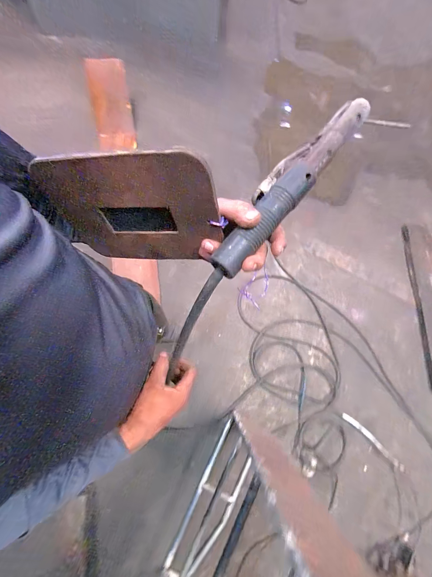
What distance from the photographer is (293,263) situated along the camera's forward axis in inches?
60.68

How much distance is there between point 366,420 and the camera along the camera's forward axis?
1.473 m

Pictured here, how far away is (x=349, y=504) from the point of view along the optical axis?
50.08 inches

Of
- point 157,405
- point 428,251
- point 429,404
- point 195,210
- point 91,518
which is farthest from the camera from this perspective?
point 428,251

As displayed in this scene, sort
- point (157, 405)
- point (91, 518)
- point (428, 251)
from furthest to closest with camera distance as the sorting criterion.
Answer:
1. point (428, 251)
2. point (91, 518)
3. point (157, 405)

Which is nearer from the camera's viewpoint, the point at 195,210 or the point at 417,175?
the point at 195,210

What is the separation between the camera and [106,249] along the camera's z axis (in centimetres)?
38.4

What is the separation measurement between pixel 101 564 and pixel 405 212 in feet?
8.176

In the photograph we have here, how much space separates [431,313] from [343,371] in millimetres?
664

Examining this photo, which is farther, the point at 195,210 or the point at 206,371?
the point at 206,371

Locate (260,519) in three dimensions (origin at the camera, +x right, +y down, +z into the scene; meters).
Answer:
(0.211, 1.093, 1.210)

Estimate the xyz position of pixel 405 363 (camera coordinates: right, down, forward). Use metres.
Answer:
(1.157, 0.455, 1.554)

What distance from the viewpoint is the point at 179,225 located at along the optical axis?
0.321 m

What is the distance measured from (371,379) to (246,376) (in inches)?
30.10

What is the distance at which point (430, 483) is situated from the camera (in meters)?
1.466

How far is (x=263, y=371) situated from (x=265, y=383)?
62 mm

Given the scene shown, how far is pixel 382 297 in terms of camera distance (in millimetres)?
1666

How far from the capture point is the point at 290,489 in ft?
4.232

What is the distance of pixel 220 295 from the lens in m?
1.478

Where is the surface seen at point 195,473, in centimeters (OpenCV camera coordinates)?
(-10.2, 93.3, 129.1)

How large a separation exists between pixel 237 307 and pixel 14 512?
4.055 ft

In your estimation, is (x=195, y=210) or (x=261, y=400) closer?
(x=195, y=210)

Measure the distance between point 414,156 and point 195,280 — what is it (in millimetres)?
1539
